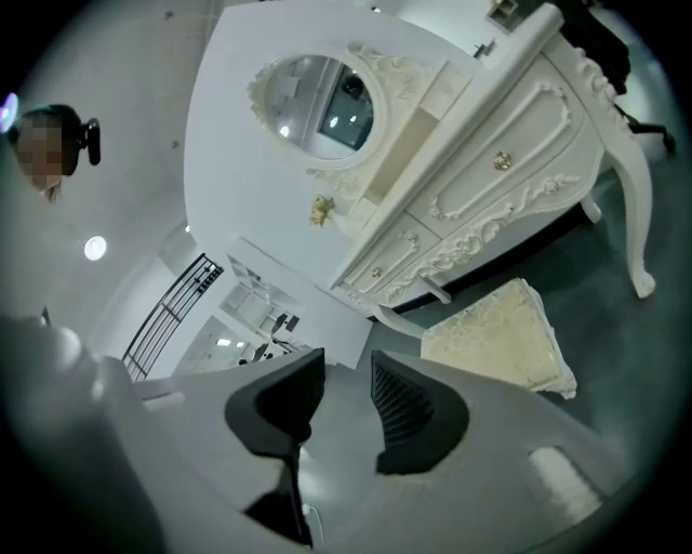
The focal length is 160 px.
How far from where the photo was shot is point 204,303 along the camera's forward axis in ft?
9.176

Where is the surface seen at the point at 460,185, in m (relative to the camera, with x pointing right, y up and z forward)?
(0.207, 0.158, 0.242)

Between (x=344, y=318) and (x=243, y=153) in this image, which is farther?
(x=344, y=318)

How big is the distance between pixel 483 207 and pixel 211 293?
417.3 cm

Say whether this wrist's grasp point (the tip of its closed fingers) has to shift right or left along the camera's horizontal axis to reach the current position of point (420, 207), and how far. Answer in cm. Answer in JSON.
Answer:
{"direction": "right", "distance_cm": 16.3}

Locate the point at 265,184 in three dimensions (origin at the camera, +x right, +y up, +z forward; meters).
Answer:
(-0.538, 0.583, 0.944)

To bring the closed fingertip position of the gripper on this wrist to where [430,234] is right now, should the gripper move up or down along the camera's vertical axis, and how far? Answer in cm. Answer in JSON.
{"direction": "up", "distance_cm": 14.2}

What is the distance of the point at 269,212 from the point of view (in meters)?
1.146

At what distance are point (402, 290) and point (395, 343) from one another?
3.325 feet

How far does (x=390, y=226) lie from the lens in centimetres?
38.1

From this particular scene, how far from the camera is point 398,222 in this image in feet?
1.202

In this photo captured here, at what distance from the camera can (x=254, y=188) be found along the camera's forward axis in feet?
3.316

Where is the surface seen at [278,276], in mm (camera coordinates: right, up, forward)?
(-736, -45, 1687)

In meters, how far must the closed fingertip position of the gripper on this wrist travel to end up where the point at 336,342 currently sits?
1.694

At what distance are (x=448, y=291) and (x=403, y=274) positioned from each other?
734 mm

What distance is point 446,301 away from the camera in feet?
3.207

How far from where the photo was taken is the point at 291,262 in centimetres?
159.4

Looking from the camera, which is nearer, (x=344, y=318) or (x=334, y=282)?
(x=334, y=282)

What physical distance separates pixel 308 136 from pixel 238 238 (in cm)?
149.7

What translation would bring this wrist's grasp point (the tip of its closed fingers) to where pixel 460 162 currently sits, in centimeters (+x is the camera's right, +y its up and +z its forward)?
(19.8, 23.8, 10.5)

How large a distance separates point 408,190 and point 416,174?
0.036 m

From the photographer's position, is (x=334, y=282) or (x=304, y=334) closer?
(x=334, y=282)

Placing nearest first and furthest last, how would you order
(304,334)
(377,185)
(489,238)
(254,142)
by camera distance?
1. (489,238)
2. (377,185)
3. (254,142)
4. (304,334)

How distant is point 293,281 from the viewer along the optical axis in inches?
67.92

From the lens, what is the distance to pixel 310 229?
111.0 cm

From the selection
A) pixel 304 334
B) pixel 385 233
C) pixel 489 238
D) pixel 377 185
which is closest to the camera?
pixel 489 238

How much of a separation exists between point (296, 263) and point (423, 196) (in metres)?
1.431
